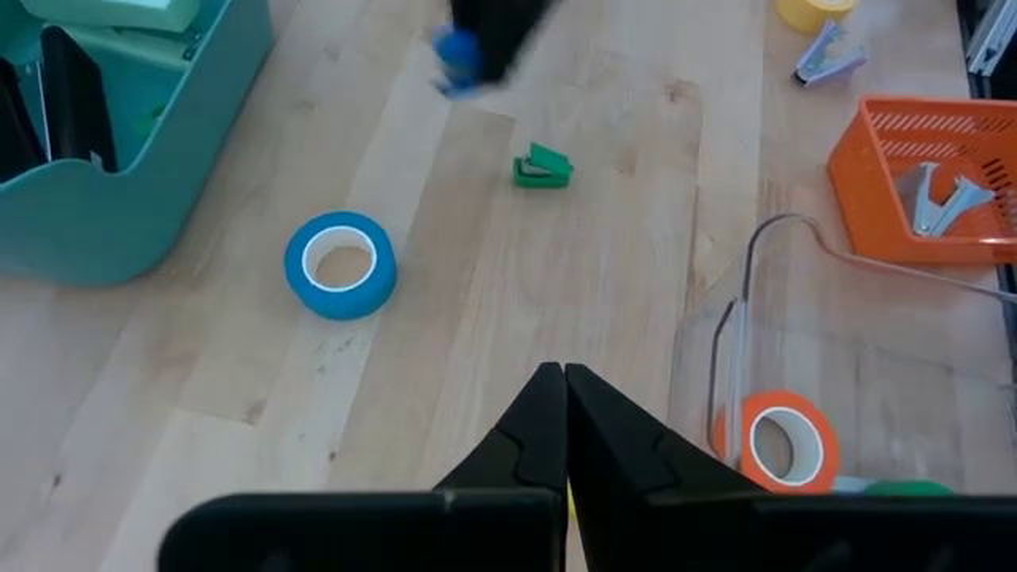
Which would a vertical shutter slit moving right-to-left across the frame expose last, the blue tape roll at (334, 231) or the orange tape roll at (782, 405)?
The blue tape roll.
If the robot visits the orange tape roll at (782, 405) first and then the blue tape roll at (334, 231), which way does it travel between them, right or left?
Left.
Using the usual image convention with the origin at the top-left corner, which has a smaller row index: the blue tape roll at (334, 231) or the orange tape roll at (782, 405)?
The blue tape roll.
